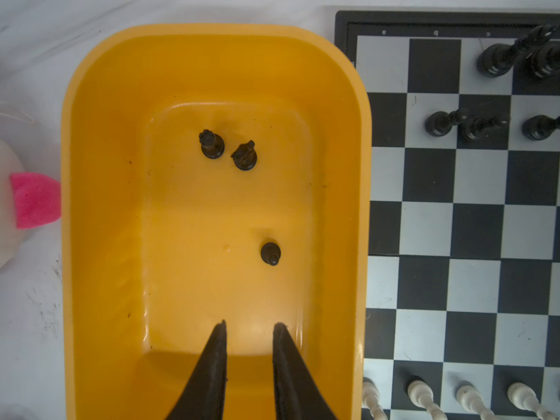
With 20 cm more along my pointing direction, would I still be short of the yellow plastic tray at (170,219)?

No

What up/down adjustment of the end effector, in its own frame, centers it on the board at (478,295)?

4.2 cm down

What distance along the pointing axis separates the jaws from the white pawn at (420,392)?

3.0 cm

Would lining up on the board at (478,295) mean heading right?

Yes

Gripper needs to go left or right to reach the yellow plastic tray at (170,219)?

Left

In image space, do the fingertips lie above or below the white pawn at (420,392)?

Above

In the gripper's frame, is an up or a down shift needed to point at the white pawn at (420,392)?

Down

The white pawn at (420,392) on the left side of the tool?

No

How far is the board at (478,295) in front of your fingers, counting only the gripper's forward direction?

6.0 cm

